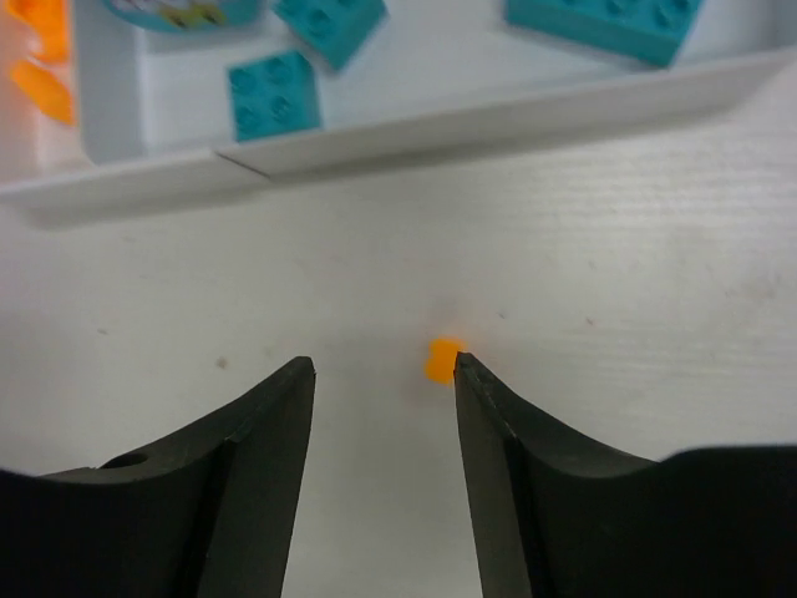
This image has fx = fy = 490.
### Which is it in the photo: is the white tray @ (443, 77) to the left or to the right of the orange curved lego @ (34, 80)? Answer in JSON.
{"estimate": "right"}

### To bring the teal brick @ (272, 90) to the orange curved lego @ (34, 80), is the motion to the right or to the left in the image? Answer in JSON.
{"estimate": "left"}

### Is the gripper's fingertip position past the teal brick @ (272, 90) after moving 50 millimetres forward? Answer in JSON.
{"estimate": false}

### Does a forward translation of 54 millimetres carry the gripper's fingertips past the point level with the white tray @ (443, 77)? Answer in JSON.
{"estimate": false}

